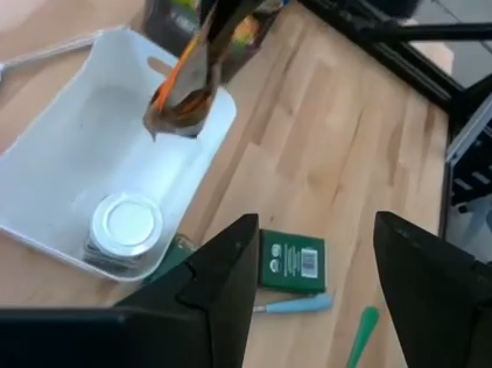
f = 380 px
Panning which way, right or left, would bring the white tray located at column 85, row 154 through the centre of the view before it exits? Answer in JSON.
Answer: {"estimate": "left"}
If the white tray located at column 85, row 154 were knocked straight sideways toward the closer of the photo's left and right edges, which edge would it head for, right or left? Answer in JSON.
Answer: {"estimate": "left"}
